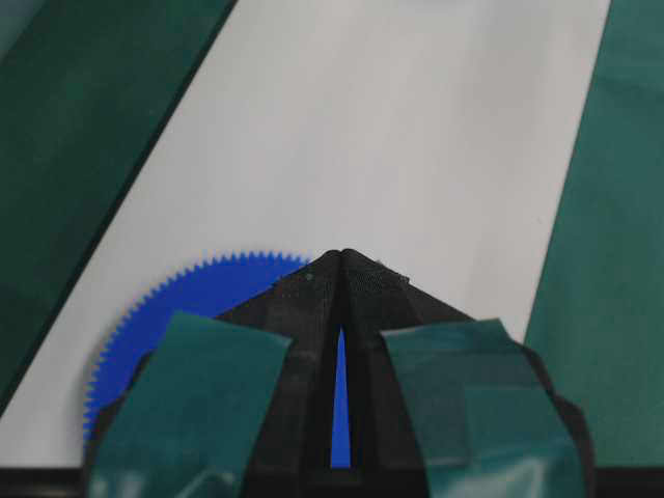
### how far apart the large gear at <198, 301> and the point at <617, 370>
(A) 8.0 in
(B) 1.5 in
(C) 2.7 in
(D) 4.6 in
(A) 8.0 in

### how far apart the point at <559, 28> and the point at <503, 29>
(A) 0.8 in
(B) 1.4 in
(B) 1.4 in

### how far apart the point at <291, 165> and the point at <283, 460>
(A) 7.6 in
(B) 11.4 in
(B) 11.4 in

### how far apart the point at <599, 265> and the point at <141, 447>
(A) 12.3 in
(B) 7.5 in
(A) 12.3 in

